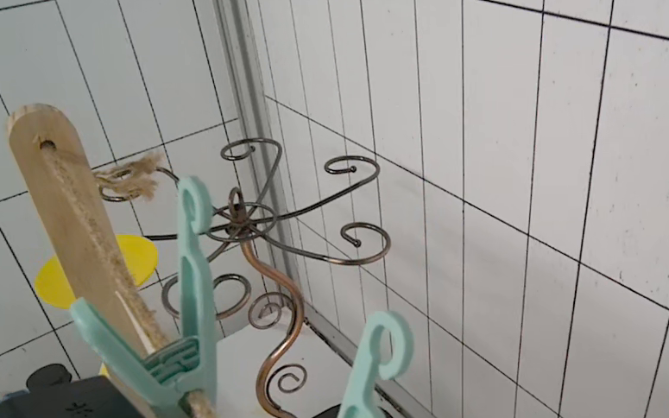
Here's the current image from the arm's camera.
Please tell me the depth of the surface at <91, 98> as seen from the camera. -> 73.5 centimetres
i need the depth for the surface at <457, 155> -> 51.1 centimetres
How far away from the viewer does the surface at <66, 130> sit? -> 29.2 centimetres
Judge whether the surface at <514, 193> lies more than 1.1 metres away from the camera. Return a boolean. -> false
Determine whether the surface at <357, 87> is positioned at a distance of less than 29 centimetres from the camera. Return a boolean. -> false
